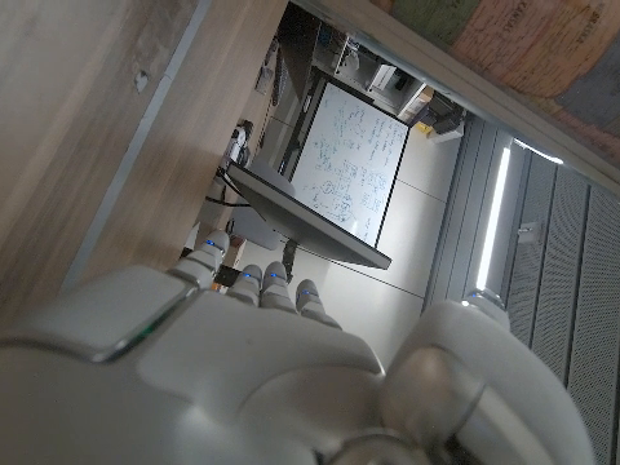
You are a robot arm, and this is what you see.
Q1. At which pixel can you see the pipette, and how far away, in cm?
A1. pipette not visible

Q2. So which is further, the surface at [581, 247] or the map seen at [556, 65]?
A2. the surface at [581, 247]

